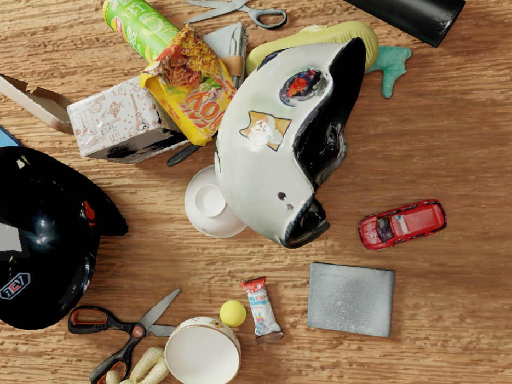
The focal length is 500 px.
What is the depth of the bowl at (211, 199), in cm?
76.7
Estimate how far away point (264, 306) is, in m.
0.751
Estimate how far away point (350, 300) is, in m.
0.727
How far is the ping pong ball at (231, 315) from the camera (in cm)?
76.8
